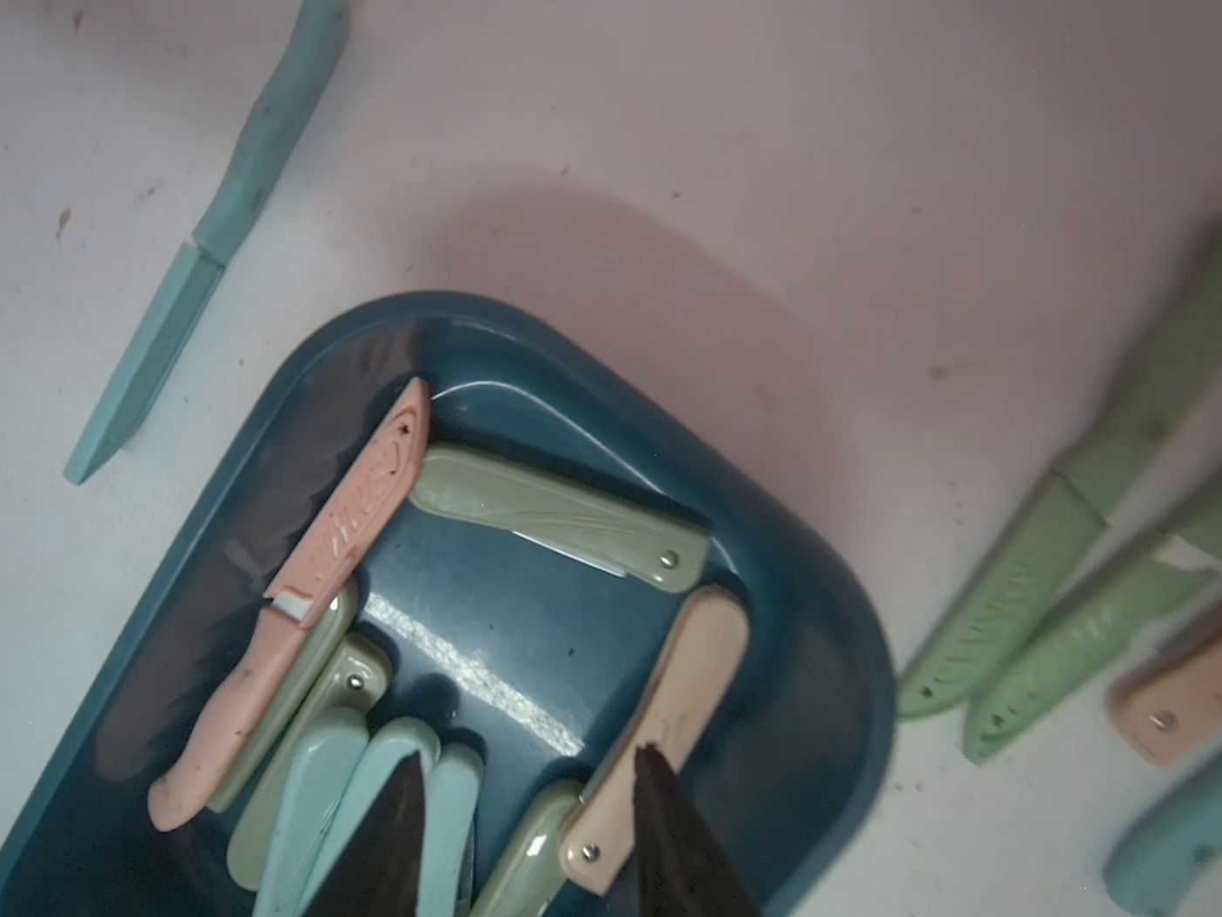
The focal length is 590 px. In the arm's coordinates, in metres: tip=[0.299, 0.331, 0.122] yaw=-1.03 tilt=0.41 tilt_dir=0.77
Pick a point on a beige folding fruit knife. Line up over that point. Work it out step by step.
Beige folding fruit knife: at (686, 681)
Where the gripper would land: (576, 588)
Error right in the picture ≈ 0.036 m
Error up in the picture ≈ -0.023 m
Picture right, in the arm's axes = (cos(yaw), sin(yaw)) = (cos(-1.03), sin(-1.03)) = (0.515, -0.857)
Picture up, in the arm's axes = (-sin(yaw), cos(yaw)) = (0.857, 0.515)
Move = error right × picture right + error up × picture up = 0.036 × (0.515, -0.857) + (-0.023) × (0.857, 0.515) = (-0.001, -0.043) m
Target = tip + move = (0.299, 0.331) + (-0.001, -0.043) = (0.298, 0.288) m
Distance to move = √((-0.001)² + (-0.043)²) = 0.043 m
Lined up to begin with (within 0.02 m)? 0.043 ≥ 0.02, so no
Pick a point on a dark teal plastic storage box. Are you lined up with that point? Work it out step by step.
Dark teal plastic storage box: at (507, 627)
Where the gripper would land: (576, 588)
Error right in the picture ≈ -0.024 m
Error up in the picture ≈ -0.014 m
Picture right, in the arm's axes = (cos(yaw), sin(yaw)) = (cos(-1.03), sin(-1.03)) = (0.515, -0.857)
Picture up, in the arm's axes = (-sin(yaw), cos(yaw)) = (0.857, 0.515)
Move = error right × picture right + error up × picture up = -0.024 × (0.515, -0.857) + (-0.014) × (0.857, 0.515) = (-0.024, 0.013) m
Target = tip + move = (0.299, 0.331) + (-0.024, 0.013) = (0.275, 0.344) m
Distance to move = √((-0.024)² + 0.013²) = 0.027 m
Lined up (within 0.02 m)? 0.027 ≥ 0.02, so no
